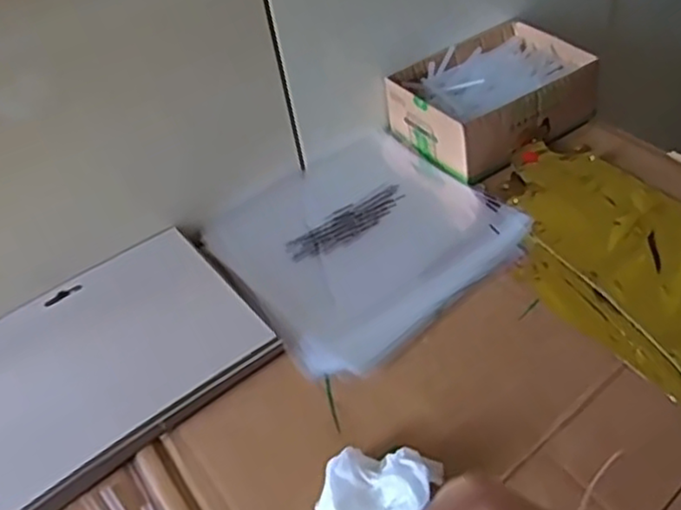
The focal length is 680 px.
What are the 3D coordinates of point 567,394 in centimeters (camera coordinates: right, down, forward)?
(15.8, 9.5, 47.0)

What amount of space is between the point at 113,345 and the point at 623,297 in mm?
386

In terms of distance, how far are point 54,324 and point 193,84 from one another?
0.271 m

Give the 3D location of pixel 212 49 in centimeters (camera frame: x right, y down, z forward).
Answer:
(-12.7, -21.2, 70.7)

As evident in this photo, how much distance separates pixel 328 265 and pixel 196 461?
0.178m

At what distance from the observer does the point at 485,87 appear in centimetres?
65.9

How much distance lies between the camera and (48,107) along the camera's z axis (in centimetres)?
69.4

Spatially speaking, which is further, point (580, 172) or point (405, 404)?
point (580, 172)

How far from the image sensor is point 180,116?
2.369 ft

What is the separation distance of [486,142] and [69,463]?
40.0cm

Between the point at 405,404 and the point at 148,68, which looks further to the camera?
the point at 148,68

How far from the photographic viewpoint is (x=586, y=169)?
620mm

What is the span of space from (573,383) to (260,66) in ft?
1.455

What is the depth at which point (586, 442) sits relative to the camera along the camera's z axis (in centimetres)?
44.6

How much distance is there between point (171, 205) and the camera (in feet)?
2.378

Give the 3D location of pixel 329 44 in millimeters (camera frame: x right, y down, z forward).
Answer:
(-11, -229, 731)

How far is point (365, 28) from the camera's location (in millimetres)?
748

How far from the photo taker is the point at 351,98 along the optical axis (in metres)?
0.752

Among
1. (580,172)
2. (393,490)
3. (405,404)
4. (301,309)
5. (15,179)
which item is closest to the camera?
(393,490)

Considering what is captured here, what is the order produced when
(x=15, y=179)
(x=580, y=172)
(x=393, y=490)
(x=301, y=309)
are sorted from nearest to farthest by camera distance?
(x=393, y=490)
(x=301, y=309)
(x=580, y=172)
(x=15, y=179)

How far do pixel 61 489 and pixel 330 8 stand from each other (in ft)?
1.627

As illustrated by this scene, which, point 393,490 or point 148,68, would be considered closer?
point 393,490

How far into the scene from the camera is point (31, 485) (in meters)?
0.489
